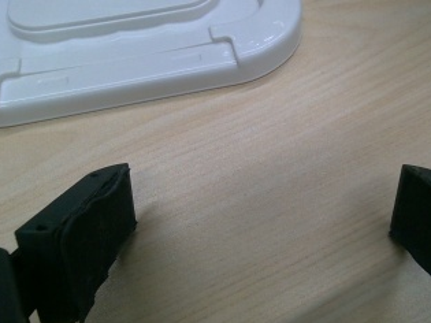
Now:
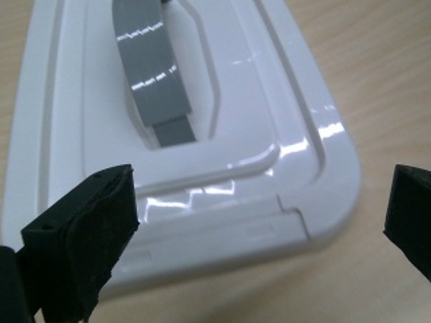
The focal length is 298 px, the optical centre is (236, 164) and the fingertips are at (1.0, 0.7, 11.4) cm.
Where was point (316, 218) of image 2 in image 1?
[248, 44]
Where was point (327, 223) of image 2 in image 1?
[259, 49]
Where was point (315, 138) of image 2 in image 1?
out of view
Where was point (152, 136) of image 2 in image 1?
out of view
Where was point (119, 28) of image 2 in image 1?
out of view
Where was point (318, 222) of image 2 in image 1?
[249, 47]
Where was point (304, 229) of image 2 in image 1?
[234, 55]
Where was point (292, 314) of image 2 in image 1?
[218, 138]
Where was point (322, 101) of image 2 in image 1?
out of view
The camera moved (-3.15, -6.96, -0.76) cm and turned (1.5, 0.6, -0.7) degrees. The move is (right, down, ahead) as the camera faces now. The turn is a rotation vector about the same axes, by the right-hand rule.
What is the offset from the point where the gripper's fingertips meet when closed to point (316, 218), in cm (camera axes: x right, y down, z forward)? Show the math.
Same point in image 1: (248, 44)
Lens distortion: small
Without the rotation = (248, 44) rotated by (-1.5, -0.6, 0.7) degrees = (246, 53)
Disparity in y = 53 − 218 = -165 px
Pixels from centre = 53 − 164 = -111 px
Depth = (focal length × move down − pixels from centre × move ahead) ÷ disparity = (298 × (-6.96) − (-111) × (-0.76)) ÷ (-165) = (-2074.08 − 84.36) ÷ (-165) = -2158.44 ÷ (-165) = 13.1 cm
Right of the camera = (x − centre x) × depth ÷ focal length = (316 − 236) × 13.1 ÷ 298 = 3.5 cm
Down from the camera = (y − centre y) × depth ÷ focal length = (218 − 164) × 13.1 ÷ 298 = 2.4 cm
Offset = (right, down, depth) − fingertips = (3.5, 2.4, 13.1) − (1.0, 0.7, 11.4) = (2.5, 1.7, 1.7) cm
Would the fingertips close on that exact spot? no
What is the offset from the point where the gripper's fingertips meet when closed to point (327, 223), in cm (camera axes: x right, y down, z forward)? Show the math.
Same point in image 1: (259, 49)
Lens distortion: small
Without the rotation = (259, 49) rotated by (-1.5, -0.6, 0.7) degrees = (257, 58)
Disparity in y = 58 − 223 = -165 px
Pixels from centre = 58 − 164 = -106 px
Depth = (focal length × move down − pixels from centre × move ahead) ÷ disparity = (298 × (-6.96) − (-106) × (-0.76)) ÷ (-165) = (-2074.08 − 80.56) ÷ (-165) = -2154.64 ÷ (-165) = 13.1 cm
Right of the camera = (x − centre x) × depth ÷ focal length = (327 − 236) × 13.1 ÷ 298 = 4.0 cm
Down from the camera = (y − centre y) × depth ÷ focal length = (223 − 164) × 13.1 ÷ 298 = 2.6 cm
Offset = (right, down, depth) − fingertips = (4.0, 2.6, 13.1) − (1.0, 0.7, 11.4) = (3.0, 1.9, 1.7) cm
Would the fingertips close on that exact spot? no
